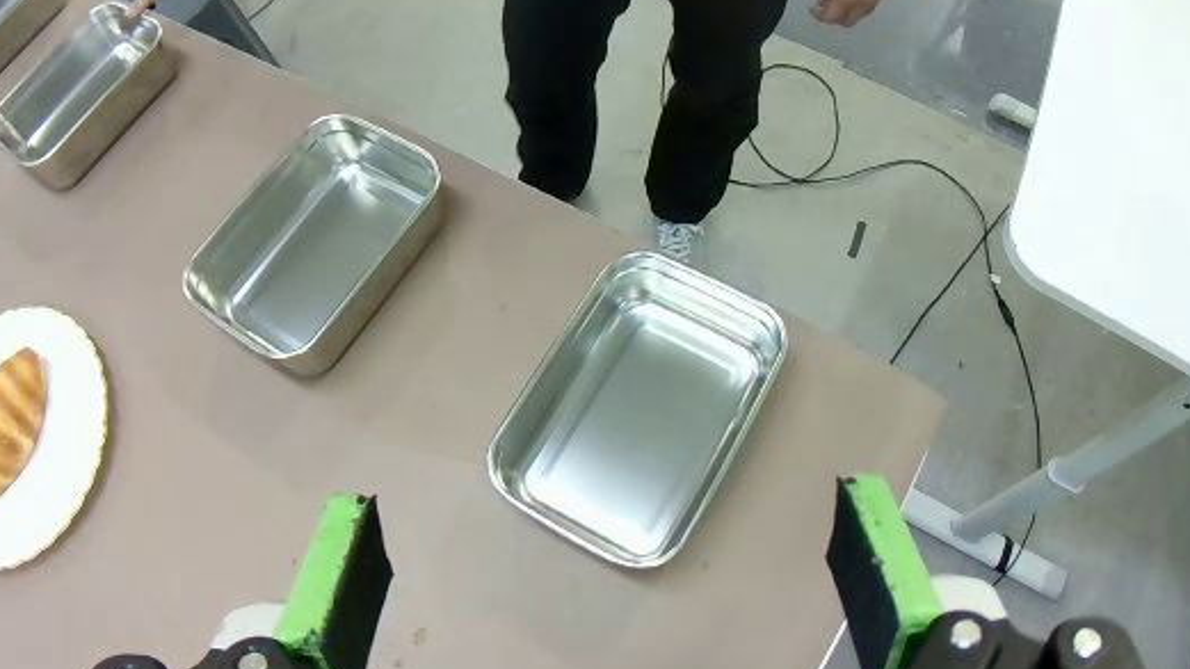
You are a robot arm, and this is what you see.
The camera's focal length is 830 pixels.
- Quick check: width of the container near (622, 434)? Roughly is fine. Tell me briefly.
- 5 inches
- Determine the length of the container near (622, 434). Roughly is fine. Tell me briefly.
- close to 7 inches
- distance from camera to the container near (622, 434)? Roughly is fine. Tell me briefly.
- 21 inches or so.
